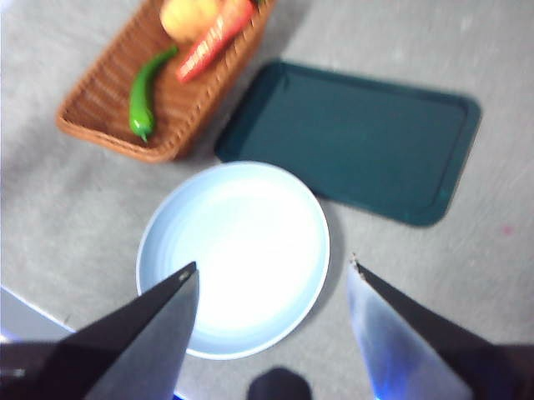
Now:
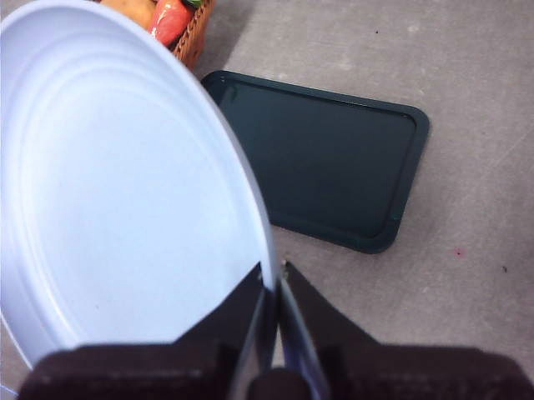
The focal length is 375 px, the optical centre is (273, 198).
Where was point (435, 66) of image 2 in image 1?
[487, 58]
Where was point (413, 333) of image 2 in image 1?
[459, 303]
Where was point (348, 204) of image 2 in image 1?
[398, 182]
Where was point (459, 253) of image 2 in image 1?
[506, 231]
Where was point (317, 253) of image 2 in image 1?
[366, 226]
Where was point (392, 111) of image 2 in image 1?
[444, 98]
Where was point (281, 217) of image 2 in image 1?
[333, 192]
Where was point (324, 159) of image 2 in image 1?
[376, 141]
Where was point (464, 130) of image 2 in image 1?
[515, 117]
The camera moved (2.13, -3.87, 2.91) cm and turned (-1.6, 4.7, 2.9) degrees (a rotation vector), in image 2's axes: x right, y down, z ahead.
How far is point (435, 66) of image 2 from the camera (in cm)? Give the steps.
Match in image 1: (487, 58)
Lens distortion: small
Without the rotation = (487, 58) rotated by (1.6, -4.7, -2.9) degrees = (443, 42)
Disparity in y = 42 - 66 = -24 px
Pixels from centre = 42 - 198 = -156 px
Depth = (focal length * move down - pixels from centre * move ahead) / disparity = (375 * (-3.87) - (-156) * 2.91) / (-24) = (-1451.25 - (-453.96)) / (-24) = -997.29 / (-24) = 41.6 cm
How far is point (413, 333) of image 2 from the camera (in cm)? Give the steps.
Match in image 1: (459, 303)
Lens distortion: small
Without the rotation = (459, 303) rotated by (1.6, -4.7, -2.9) degrees = (425, 280)
Disparity in y = 280 - 333 = -53 px
Pixels from centre = 280 - 198 = 82 px
Depth = (focal length * move down - pixels from centre * move ahead) / disparity = (375 * (-3.87) - 82 * 2.91) / (-53) = (-1451.25 - 238.62) / (-53) = -1689.87 / (-53) = 31.9 cm
